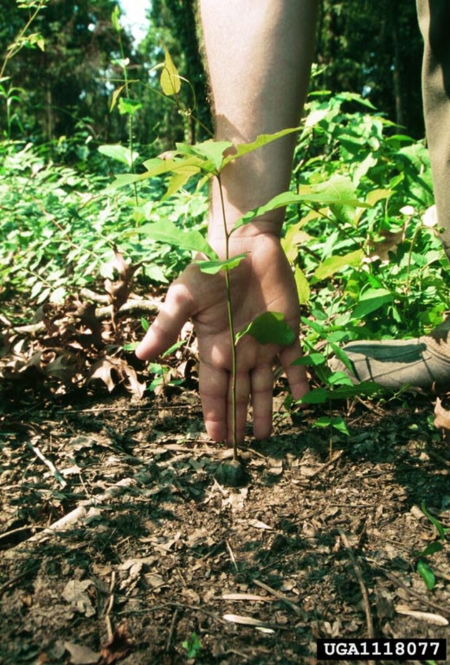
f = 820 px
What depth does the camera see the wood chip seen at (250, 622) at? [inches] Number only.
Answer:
24.7
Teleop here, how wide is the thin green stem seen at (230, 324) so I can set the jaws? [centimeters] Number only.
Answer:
0.4
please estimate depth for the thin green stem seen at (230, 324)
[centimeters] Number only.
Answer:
72.7
